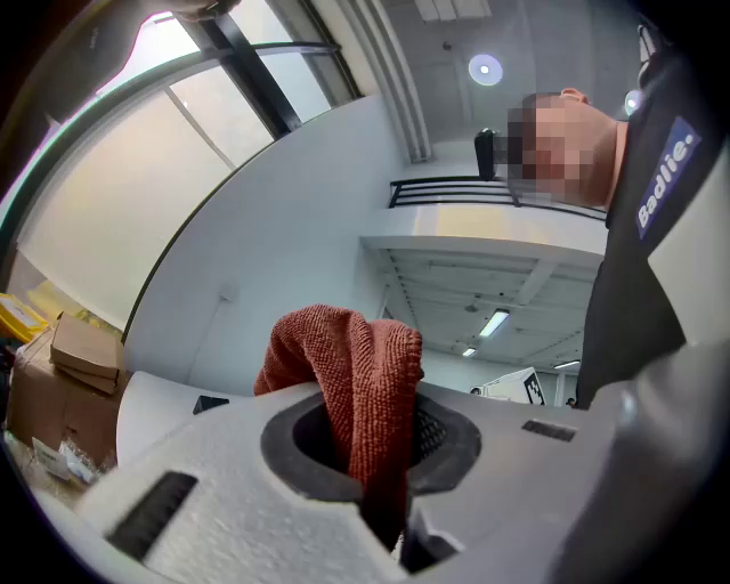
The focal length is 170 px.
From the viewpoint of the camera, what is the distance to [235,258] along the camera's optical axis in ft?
2.504

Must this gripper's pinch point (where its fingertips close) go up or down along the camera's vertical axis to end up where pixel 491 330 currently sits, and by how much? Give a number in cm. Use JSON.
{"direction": "down", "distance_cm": 58.6}

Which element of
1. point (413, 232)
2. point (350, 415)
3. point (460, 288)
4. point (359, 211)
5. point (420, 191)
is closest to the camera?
point (350, 415)

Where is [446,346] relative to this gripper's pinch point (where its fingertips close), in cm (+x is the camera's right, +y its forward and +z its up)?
(246.9, 472.0, -161.7)

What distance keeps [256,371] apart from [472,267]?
231.4cm

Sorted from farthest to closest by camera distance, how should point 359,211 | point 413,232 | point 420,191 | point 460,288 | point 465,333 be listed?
1. point 465,333
2. point 460,288
3. point 420,191
4. point 359,211
5. point 413,232

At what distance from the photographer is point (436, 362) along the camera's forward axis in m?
4.902

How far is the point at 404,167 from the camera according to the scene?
2710mm

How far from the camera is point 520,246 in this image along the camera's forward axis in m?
1.100

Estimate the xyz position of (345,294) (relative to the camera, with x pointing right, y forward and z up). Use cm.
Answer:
(-19.8, 168.3, -3.4)

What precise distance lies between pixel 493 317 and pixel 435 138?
2995mm

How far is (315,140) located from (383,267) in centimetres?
157.7

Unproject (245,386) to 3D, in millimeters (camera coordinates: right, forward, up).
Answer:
(-730, 853, -581)

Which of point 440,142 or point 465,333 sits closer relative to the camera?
point 440,142

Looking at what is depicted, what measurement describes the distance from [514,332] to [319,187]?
156.71 inches

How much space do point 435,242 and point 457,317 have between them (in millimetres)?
2218

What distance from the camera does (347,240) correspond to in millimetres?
1593

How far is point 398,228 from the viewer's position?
1.605 meters

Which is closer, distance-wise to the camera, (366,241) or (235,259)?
(235,259)

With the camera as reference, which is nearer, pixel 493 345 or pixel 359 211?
pixel 359 211

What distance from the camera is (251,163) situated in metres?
0.700

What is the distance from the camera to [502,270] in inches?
65.74

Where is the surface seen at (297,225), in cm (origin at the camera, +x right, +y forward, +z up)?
(-45.7, 107.4, 44.7)

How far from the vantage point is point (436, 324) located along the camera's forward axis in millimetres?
3741

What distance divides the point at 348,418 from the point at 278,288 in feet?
3.616

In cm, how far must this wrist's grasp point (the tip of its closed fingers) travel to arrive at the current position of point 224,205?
99.6

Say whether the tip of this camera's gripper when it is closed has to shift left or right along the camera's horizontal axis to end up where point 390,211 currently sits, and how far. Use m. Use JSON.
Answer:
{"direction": "right", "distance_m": 0.270}
